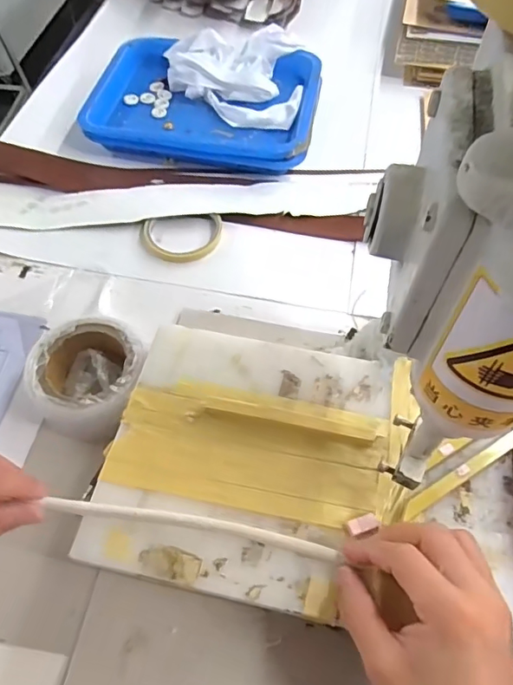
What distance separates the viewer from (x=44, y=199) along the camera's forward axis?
596mm

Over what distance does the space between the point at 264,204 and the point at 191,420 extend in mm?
300

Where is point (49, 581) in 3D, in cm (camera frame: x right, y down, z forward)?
(-15.7, 18.1, 38.9)

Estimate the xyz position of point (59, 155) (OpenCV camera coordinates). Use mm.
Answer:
(-248, -235, 645)

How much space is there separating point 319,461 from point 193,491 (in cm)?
9.6

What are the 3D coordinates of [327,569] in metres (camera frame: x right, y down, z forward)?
(0.048, 0.152, 0.343)

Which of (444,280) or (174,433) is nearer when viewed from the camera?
(444,280)

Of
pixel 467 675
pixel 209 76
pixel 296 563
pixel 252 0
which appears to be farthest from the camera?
pixel 252 0

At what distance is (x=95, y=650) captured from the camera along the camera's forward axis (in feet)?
1.196

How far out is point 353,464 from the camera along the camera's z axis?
38.0 centimetres

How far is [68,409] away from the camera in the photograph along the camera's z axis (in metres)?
0.418

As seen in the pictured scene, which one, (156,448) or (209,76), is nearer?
(156,448)

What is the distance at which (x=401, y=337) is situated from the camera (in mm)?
234

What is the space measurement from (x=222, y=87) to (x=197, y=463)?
50.5 cm

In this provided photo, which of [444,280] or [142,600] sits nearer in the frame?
[444,280]

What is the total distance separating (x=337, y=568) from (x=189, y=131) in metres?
0.534

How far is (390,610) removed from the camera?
1.080 feet

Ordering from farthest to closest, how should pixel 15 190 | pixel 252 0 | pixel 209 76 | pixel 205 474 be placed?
pixel 252 0, pixel 209 76, pixel 15 190, pixel 205 474

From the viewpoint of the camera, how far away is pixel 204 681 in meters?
0.361

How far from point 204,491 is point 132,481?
0.176ft

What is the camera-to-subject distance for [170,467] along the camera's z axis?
38.4cm

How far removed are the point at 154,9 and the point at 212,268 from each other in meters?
0.524

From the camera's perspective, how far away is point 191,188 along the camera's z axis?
59.7 cm
